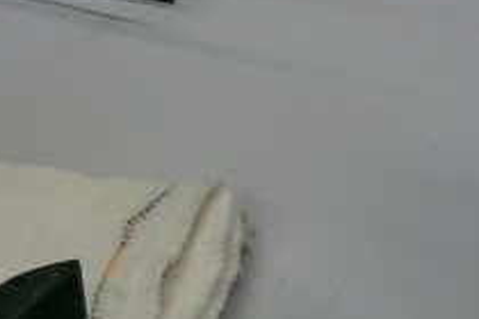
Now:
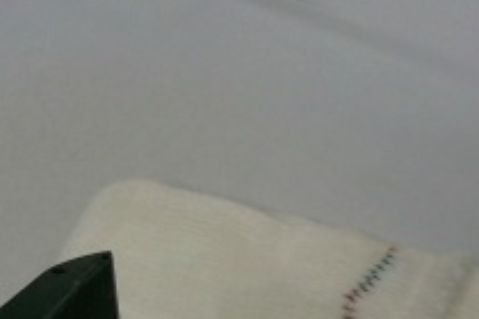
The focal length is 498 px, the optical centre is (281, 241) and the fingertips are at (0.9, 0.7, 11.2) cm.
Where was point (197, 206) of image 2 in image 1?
[31, 174]
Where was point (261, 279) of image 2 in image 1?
[67, 218]
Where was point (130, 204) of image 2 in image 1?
out of view
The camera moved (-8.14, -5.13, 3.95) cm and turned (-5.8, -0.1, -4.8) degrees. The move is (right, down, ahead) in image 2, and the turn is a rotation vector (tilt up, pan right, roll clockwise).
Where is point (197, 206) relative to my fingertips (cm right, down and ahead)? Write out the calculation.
Same point in image 1: (31, 174)
Lens distortion: small
Corrected for the turn = (31, 174) rotated by (5.8, 0.1, 4.8) degrees = (36, 101)
Parallax in x = 36 - 197 = -161 px
Pixels from centre = 36 - 281 = -245 px
Depth = (focal length * move right - pixels from centre * move ahead) / parallax = (498 * (-8.14) - (-245) * 3.95) / (-161) = (-4053.72 - (-967.75)) / (-161) = -3085.97 / (-161) = 19.2 cm
Right of the camera = (x - centre x) * depth / focal length = (197 - 281) * 19.2 / 498 = -3.2 cm
Down from the camera = (y - centre y) * depth / focal length = (206 - 241) * 19.2 / 498 = -1.3 cm
Offset = (right, down, depth) - fingertips = (-3.2, -1.3, 19.2) - (0.9, 0.7, 11.2) = (-4.1, -2.0, 8.0) cm
If I closed now, would that point be between the fingertips? no
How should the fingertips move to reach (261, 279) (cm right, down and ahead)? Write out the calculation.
Same point in image 1: (67, 218)
Lens distortion: small
Corrected for the turn = (67, 218) rotated by (5.8, 0.1, 4.8) degrees = (70, 149)
Parallax in x = 70 - 261 = -191 px
Pixels from centre = 70 - 281 = -211 px
Depth = (focal length * move right - pixels from centre * move ahead) / parallax = (498 * (-8.14) - (-211) * 3.95) / (-191) = (-4053.72 - (-833.45)) / (-191) = -3220.27 / (-191) = 16.9 cm
Right of the camera = (x - centre x) * depth / focal length = (261 - 281) * 16.9 / 498 = -0.7 cm
Down from the camera = (y - centre y) * depth / focal length = (279 - 241) * 16.9 / 498 = 1.3 cm
Offset = (right, down, depth) - fingertips = (-0.7, 1.3, 16.9) - (0.9, 0.7, 11.2) = (-1.6, 0.6, 5.7) cm
If I closed now, would that point be between the fingertips? no
